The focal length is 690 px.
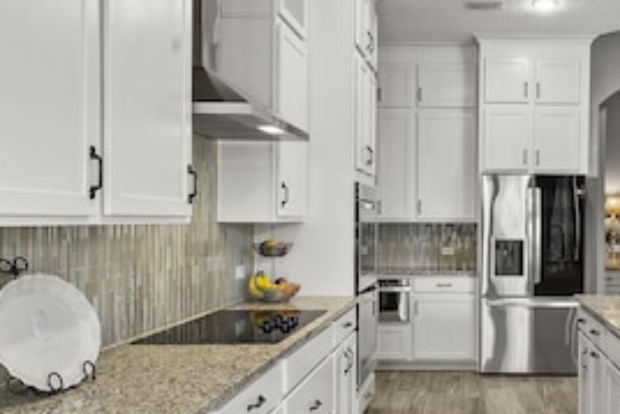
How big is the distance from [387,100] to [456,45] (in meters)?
0.77

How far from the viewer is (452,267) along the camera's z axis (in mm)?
6096

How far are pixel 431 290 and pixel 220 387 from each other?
3982mm

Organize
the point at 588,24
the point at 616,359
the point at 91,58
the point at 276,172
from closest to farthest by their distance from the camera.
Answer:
1. the point at 91,58
2. the point at 616,359
3. the point at 276,172
4. the point at 588,24

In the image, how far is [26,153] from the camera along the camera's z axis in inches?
61.3

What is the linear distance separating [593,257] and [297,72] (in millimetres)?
3253

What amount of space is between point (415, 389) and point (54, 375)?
3.68 metres

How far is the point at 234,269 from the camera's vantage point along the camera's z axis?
388 cm

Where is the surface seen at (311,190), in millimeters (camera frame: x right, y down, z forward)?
(38, -95, 4223)

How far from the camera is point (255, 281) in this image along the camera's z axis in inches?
147

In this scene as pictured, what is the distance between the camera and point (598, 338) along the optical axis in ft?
10.3

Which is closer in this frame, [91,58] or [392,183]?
[91,58]

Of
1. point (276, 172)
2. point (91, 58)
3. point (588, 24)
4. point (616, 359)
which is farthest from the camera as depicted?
point (588, 24)

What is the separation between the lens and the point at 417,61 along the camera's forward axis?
5956mm

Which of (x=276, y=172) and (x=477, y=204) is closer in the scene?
(x=276, y=172)

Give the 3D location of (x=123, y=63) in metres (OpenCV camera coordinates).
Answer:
(-0.45, -0.36, 1.93)

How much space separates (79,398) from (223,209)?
1862 millimetres

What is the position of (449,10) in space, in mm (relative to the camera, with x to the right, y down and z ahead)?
(1060, -1468, 5067)

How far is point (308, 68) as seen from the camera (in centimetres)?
419

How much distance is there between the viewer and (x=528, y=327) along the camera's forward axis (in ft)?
17.6

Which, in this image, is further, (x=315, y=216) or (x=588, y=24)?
(x=588, y=24)

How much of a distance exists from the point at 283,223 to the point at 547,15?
2.66 meters

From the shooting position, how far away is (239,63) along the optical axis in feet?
11.3
